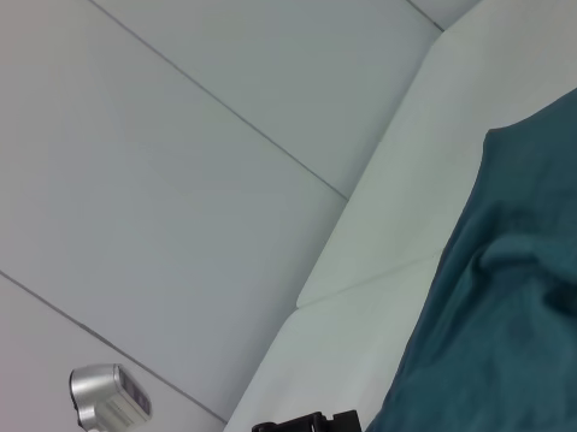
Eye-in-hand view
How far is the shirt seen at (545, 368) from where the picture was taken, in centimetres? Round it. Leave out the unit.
46
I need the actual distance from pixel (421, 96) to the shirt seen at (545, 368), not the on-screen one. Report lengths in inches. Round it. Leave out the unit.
29
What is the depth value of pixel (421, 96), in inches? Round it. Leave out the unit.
45
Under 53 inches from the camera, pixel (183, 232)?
yes
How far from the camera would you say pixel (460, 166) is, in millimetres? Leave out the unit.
813
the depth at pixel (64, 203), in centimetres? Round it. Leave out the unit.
97
